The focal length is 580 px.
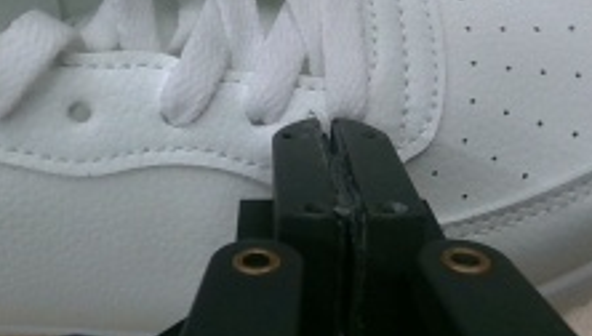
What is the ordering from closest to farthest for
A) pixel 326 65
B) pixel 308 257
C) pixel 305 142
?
1. pixel 308 257
2. pixel 305 142
3. pixel 326 65

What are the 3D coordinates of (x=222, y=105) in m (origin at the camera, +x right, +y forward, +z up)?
(-0.014, 0.111, 0.012)

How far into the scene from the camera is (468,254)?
7.5cm

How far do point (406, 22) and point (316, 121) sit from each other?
1.42 inches

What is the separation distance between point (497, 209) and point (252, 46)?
58mm

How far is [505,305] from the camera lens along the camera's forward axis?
65 mm

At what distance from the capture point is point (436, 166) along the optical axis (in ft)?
0.393

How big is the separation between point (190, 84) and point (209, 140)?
1.1cm

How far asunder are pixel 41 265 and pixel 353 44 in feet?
0.276

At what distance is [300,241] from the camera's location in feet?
0.257

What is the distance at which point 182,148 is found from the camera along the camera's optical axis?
10.7 centimetres

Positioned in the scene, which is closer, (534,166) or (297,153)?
(297,153)

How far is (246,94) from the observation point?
0.113 meters

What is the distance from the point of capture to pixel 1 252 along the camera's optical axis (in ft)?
0.414

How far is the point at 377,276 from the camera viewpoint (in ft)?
0.255

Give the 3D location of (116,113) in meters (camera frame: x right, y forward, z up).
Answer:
(-0.033, 0.104, 0.010)

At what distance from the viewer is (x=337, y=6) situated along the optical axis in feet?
0.408

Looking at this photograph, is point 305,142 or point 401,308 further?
point 305,142

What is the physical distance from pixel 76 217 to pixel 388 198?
65 mm

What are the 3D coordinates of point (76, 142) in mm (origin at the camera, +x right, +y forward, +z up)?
(-40, 103, 5)

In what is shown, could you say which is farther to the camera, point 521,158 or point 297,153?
point 521,158

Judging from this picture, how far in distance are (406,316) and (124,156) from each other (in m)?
0.058

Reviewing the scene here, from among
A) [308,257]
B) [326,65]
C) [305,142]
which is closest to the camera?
[308,257]
